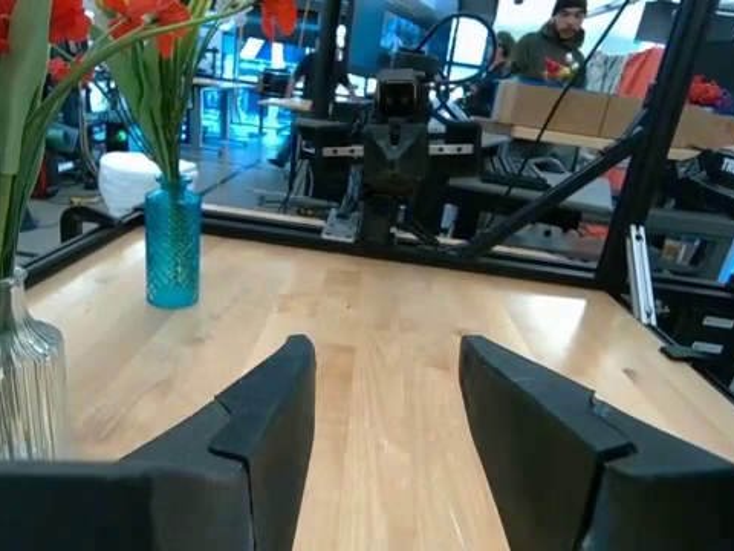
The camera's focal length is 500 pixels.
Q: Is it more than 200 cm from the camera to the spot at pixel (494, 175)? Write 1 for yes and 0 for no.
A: 0
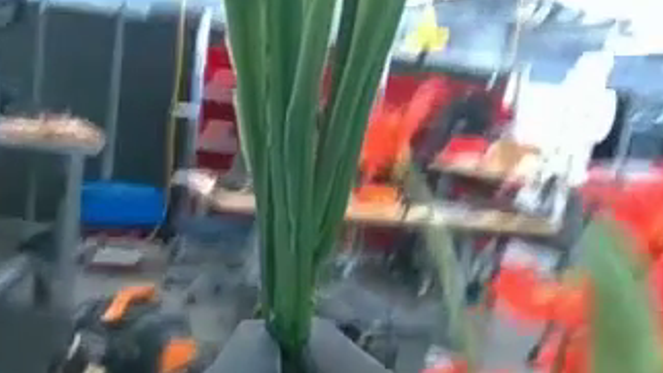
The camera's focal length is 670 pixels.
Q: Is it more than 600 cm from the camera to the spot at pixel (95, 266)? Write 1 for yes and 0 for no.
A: 0
